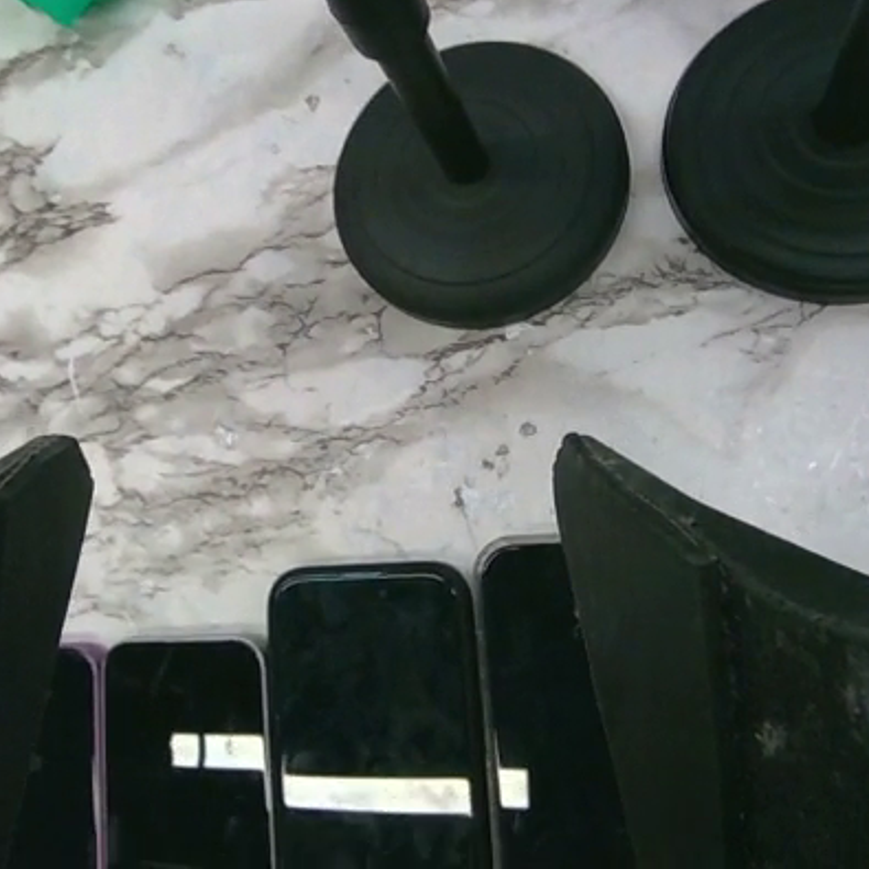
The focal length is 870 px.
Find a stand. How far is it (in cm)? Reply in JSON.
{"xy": [482, 181], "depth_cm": 31.4}
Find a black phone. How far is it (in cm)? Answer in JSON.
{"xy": [559, 804], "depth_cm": 27.1}
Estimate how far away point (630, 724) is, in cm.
11.1
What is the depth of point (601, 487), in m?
0.121
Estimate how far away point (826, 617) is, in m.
0.072
